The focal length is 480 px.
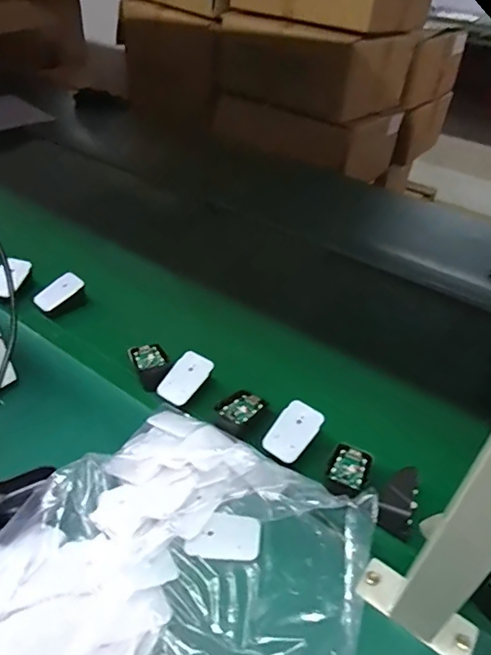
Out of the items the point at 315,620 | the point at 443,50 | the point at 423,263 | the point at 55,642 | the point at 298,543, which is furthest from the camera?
the point at 443,50

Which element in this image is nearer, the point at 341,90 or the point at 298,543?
the point at 298,543

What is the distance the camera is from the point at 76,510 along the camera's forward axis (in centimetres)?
44.6

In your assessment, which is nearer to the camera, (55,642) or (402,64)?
(55,642)

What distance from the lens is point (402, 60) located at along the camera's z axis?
5.030 feet

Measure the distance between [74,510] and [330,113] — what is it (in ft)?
4.553

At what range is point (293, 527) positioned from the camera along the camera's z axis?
471 millimetres

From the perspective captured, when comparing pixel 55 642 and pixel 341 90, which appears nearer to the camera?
pixel 55 642

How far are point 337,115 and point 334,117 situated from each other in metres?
0.014

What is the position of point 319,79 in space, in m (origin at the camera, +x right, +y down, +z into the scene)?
(0.218, -0.728, 1.430)

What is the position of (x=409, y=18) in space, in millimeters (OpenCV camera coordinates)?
(482, -908, 1431)

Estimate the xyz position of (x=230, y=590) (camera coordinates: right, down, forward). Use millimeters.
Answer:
(-13, 233, 426)

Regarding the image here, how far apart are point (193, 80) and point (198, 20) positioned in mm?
181

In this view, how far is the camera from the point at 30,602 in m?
0.386

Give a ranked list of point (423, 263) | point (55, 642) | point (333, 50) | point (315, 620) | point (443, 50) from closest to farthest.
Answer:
point (55, 642) < point (315, 620) < point (423, 263) < point (333, 50) < point (443, 50)

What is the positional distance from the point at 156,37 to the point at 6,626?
6.151ft

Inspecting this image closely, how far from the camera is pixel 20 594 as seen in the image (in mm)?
390

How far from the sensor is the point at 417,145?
1.928 m

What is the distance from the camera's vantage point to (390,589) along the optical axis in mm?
432

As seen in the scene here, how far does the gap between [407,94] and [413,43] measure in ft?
0.639

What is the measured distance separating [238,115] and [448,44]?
0.795m

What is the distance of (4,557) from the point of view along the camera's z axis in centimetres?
40.4

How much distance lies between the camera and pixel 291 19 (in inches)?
55.60
